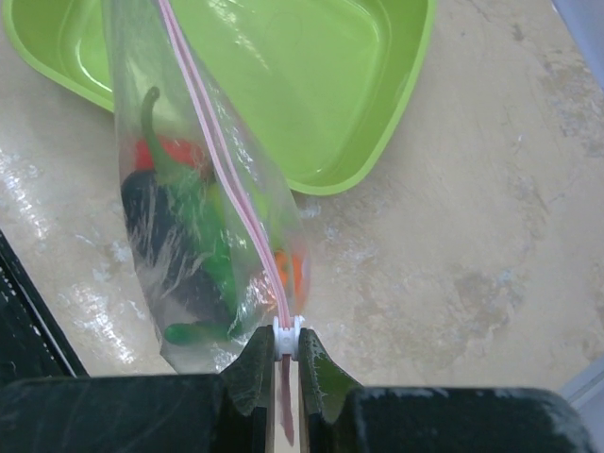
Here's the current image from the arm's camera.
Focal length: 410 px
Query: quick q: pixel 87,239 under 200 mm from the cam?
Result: No.
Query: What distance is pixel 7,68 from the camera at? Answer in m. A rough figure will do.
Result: 0.40 m.
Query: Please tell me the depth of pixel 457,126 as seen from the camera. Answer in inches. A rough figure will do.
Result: 20 in.
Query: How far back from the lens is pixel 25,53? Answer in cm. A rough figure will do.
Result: 33 cm.
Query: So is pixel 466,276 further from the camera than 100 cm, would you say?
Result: No.
